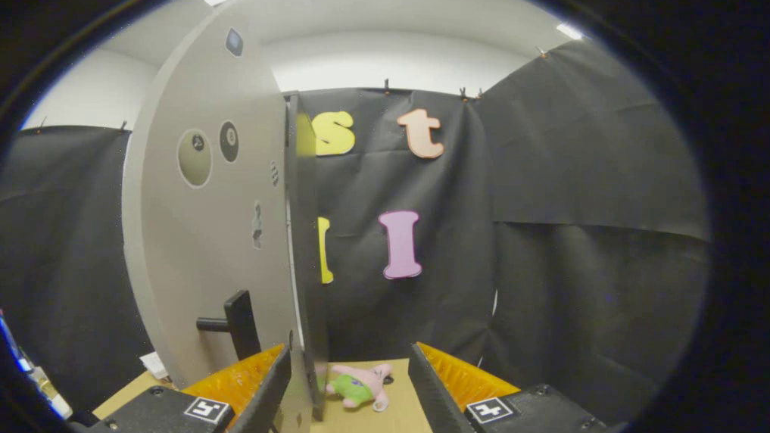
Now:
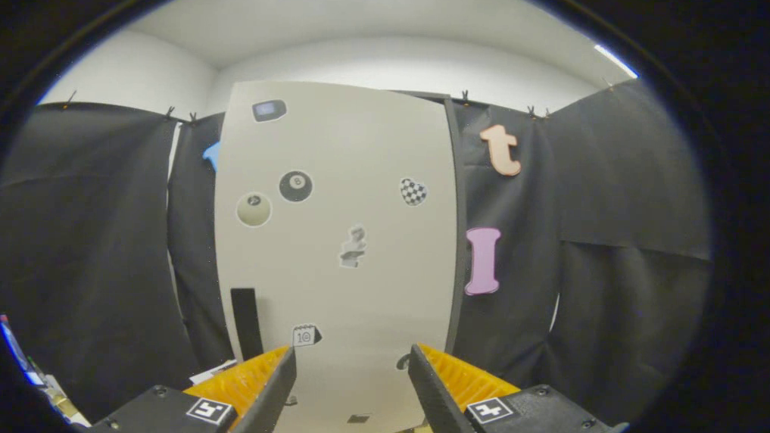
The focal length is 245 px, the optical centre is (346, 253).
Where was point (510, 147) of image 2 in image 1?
[432, 130]
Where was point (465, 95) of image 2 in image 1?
[386, 83]
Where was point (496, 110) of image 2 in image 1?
[420, 95]
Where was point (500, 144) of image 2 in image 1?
[420, 127]
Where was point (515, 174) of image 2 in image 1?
[436, 156]
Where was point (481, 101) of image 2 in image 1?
[404, 88]
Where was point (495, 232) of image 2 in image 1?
[413, 215]
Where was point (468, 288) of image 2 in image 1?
[386, 272]
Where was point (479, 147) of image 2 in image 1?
[396, 133]
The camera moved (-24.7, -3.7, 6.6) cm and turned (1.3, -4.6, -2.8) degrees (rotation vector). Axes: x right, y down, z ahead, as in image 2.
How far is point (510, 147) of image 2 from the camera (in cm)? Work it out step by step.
Match in image 1: (432, 130)
Lens distortion: too large to triangulate
Depth by eye ≈ 77.0 cm
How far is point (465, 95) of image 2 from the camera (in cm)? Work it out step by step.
Match in image 1: (386, 83)
Lens distortion: too large to triangulate
Depth by eye ≈ 77.4 cm
